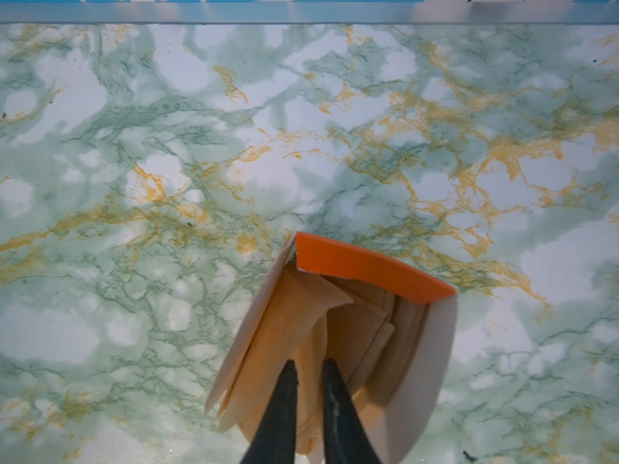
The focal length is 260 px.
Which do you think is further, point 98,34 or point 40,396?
point 98,34

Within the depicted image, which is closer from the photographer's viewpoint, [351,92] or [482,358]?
[482,358]

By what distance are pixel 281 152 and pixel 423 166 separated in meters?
0.110

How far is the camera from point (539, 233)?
0.190 m

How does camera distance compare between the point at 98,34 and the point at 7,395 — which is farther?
the point at 98,34

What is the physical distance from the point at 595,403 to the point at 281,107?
298 mm

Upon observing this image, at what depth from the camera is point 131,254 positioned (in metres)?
0.198

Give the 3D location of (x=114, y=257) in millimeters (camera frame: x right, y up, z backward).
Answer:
(-149, -18, -198)

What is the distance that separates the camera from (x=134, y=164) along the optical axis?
0.206 m

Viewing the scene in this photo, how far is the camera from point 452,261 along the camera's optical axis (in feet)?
0.623

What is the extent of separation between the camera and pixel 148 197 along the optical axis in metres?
0.203

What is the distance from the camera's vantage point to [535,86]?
0.203 meters

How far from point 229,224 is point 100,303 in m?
0.111

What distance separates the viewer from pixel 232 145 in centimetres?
20.5

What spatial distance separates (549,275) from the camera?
187mm

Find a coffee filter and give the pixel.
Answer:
[308, 345]

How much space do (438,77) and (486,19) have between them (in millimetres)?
67

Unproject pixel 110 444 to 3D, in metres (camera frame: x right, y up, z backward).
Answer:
(-0.139, -0.138, -0.184)
